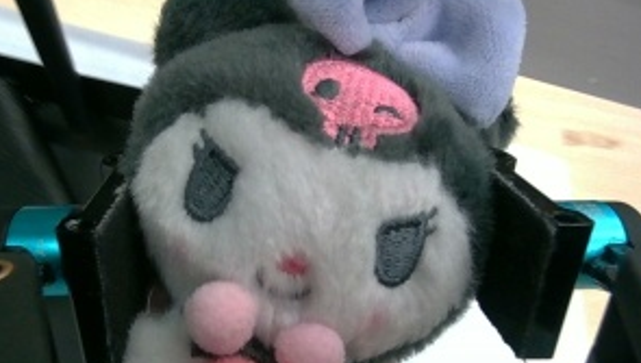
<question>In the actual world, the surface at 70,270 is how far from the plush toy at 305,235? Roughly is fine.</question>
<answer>39 millimeters</answer>
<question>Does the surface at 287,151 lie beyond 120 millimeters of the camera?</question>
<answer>nope</answer>
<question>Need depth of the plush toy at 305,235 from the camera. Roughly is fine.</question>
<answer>76 millimeters</answer>
